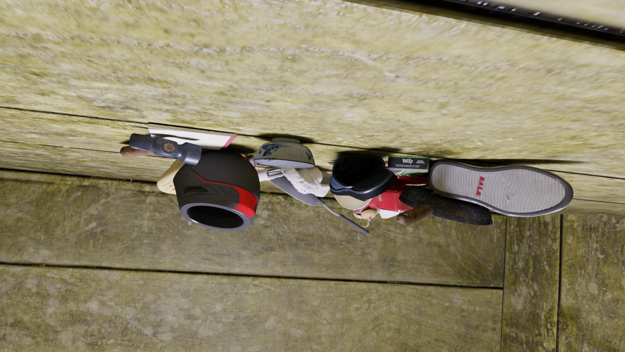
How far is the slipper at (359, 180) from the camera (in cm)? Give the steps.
Edges: (330, 178), (397, 178)
Physical span parallel to the image plane: about 14.0 cm
Apparent span = 397 - 330 = 67 px
Focal length: about 450 px
Distance = focal length * physical span / apparent span = 450 * 14.0 / 67 = 94.0 cm
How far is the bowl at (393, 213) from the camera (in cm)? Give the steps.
Edges: (379, 215), (424, 184)
Physical span parallel to the image plane: about 16.1 cm
Apparent span = sqrt((424 - 379)^2 + (215 - 184)^2) = 55 px
Distance = focal length * physical span / apparent span = 450 * 16.1 / 55 = 131.7 cm
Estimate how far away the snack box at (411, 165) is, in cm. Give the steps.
Edges: (387, 165), (429, 166)
Physical span parallel to the image plane: about 9.1 cm
Apparent span = sqrt((429 - 387)^2 + (166 - 165)^2) = 42 px
Distance = focal length * physical span / apparent span = 450 * 9.1 / 42 = 97.5 cm
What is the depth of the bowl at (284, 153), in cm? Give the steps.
Edges: (254, 157), (314, 161)
Physical span parallel to the image plane: about 11.1 cm
Apparent span = sqrt((314 - 254)^2 + (161 - 157)^2) = 60 px
Distance = focal length * physical span / apparent span = 450 * 11.1 / 60 = 83.2 cm
